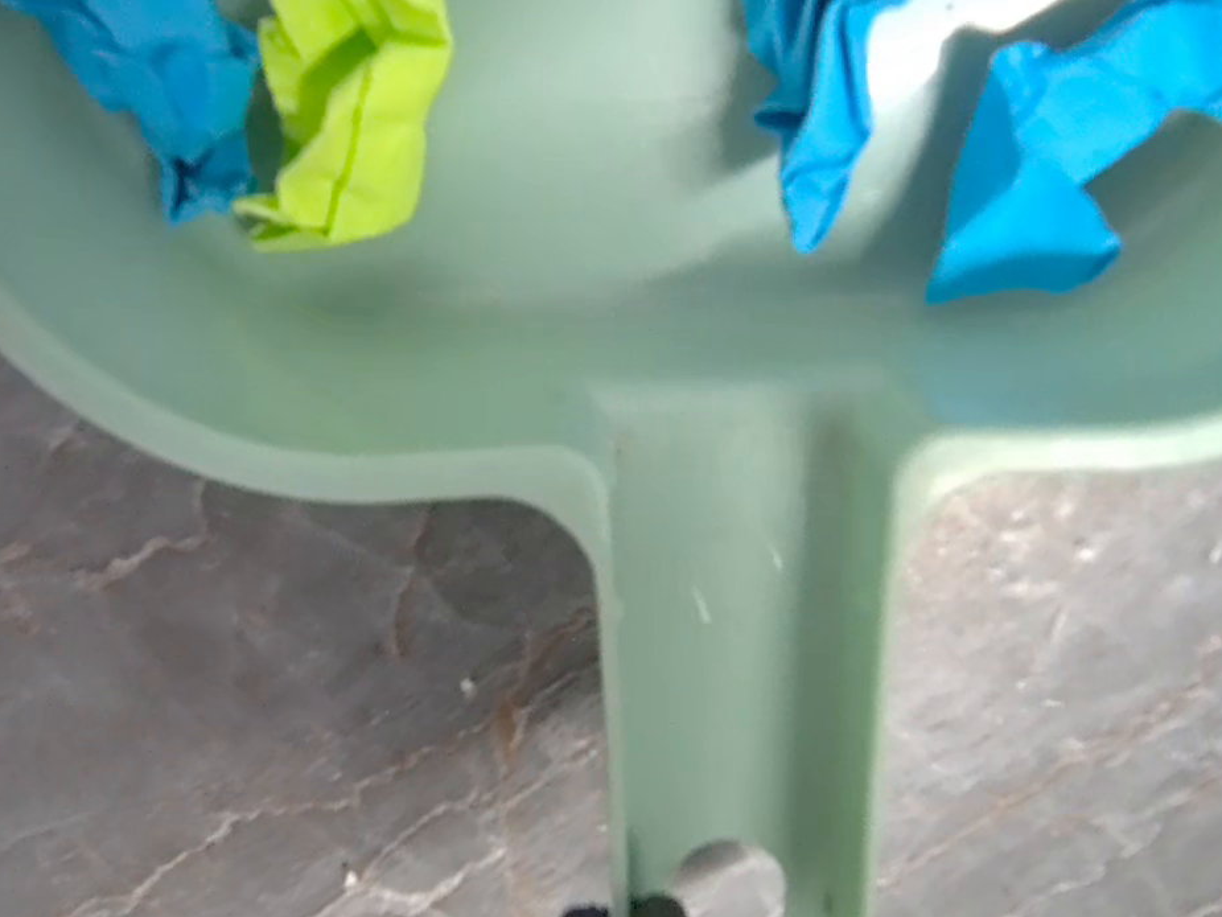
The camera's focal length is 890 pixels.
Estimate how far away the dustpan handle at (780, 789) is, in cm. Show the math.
Actual span ≈ 2.7 cm
Endpoints: (614, 779), (874, 796)
Span in the image = √((874 − 614)² + (796 − 779)²) = 261 px
Distance from the camera = focal length × actual span ÷ span in the image = 890 × 2.7 ÷ 261 = 9.2 cm
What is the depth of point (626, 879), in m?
0.091
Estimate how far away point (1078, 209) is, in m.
0.094
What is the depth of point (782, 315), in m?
0.101
